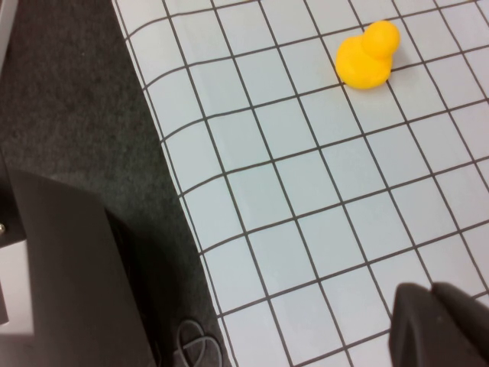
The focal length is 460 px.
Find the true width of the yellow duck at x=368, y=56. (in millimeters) 44 millimeters
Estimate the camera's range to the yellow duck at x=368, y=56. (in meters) 0.376 meters
